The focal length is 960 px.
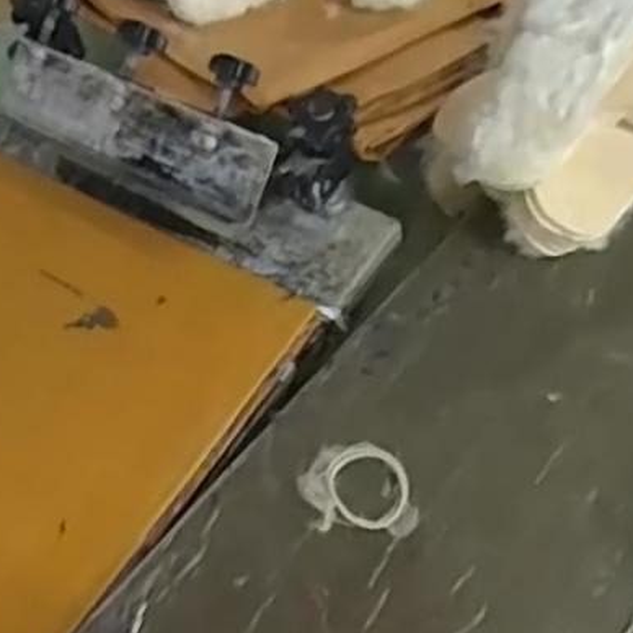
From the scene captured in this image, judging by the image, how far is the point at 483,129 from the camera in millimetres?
655

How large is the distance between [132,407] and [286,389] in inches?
4.11

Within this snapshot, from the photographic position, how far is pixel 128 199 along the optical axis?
773mm

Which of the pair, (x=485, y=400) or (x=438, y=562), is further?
(x=485, y=400)

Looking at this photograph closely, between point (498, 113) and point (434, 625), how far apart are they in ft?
1.113

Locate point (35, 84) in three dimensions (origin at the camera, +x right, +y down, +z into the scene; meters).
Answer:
(-0.213, -0.176, 0.725)

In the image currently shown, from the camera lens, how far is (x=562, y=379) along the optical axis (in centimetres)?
62.7

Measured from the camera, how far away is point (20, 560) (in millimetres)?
603

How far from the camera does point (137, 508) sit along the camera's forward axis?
60.4 cm

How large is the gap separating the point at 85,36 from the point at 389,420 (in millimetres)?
409

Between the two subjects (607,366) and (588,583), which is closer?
(588,583)

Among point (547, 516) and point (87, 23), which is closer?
point (547, 516)

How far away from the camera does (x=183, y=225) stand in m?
0.775

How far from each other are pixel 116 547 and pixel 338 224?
0.279 m

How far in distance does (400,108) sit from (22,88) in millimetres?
288

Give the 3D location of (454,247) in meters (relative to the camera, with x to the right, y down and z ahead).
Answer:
(0.098, -0.049, 0.682)

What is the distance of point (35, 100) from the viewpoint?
0.728 meters

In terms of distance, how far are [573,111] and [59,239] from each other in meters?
0.379

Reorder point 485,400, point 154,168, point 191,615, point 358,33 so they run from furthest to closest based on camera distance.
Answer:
point 358,33 → point 154,168 → point 485,400 → point 191,615

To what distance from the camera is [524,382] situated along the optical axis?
2.060 ft

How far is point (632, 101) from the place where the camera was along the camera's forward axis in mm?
679

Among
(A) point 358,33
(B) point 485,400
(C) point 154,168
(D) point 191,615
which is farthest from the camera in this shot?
(A) point 358,33

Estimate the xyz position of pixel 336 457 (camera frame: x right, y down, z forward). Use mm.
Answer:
(13, 87, 592)
